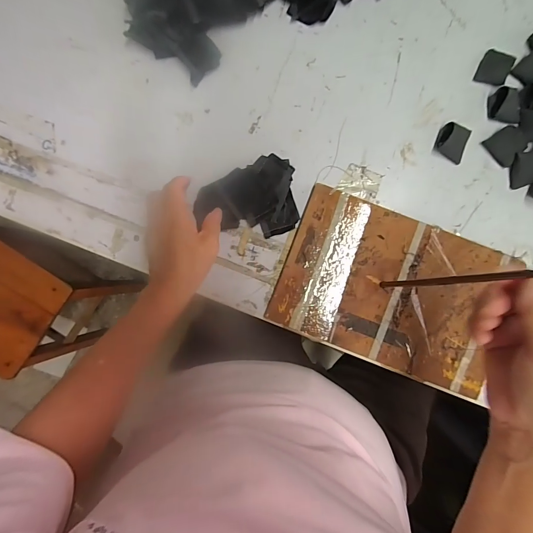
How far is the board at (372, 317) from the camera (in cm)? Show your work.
Opposite edges: (269, 299), (484, 381)
Physical size ≈ 28.0 cm
Size in pixels = √((484 − 269)² + (381 − 299)²) = 230 px
Focal length ≈ 320 px
Distance = focal length × physical size ÷ size in pixels = 320 × 28.0 ÷ 230 = 39.0 cm
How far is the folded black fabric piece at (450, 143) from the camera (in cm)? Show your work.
Opposite edges: (458, 124), (445, 158)
Physical size ≈ 4.5 cm
Size in pixels = √((458 − 445)² + (158 − 124)²) = 36 px
Distance = focal length × physical size ÷ size in pixels = 320 × 4.5 ÷ 36 = 40.0 cm
